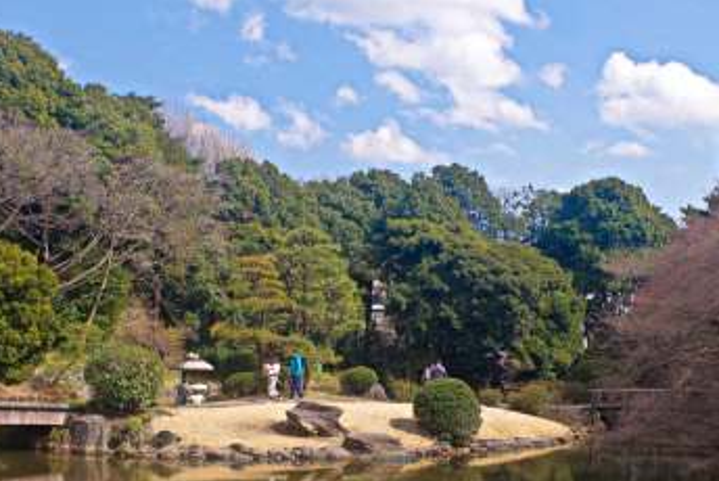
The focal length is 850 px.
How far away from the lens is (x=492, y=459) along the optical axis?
19102 mm

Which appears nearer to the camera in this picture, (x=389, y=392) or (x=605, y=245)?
(x=389, y=392)

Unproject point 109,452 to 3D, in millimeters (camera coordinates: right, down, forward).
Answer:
(-5299, 4497, 17535)

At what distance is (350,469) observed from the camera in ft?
55.9

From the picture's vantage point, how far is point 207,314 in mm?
26987

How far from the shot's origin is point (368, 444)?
18222 millimetres

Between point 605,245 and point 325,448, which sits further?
point 605,245

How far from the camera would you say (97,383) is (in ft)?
59.3

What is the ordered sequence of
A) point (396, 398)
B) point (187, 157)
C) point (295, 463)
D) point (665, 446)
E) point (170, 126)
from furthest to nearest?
point (170, 126) → point (187, 157) → point (396, 398) → point (665, 446) → point (295, 463)

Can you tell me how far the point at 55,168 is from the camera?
79.3 ft

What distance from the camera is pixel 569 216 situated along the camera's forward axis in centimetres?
3739

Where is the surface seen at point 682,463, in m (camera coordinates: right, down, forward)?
(6.61, 4.58, 17.54)

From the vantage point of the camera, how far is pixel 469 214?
145 ft

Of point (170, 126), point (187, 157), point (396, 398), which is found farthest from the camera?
point (170, 126)

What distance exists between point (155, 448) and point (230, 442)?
158cm

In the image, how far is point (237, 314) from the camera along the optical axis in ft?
85.7

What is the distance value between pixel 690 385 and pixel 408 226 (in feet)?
61.8

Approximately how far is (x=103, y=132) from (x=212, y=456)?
1491cm

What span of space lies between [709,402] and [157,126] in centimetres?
2686

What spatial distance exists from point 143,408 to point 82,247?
29.2 ft

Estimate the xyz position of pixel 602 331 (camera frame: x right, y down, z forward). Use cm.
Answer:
(836, 315, 2950)

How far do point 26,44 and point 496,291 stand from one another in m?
19.1

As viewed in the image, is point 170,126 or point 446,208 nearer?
point 446,208
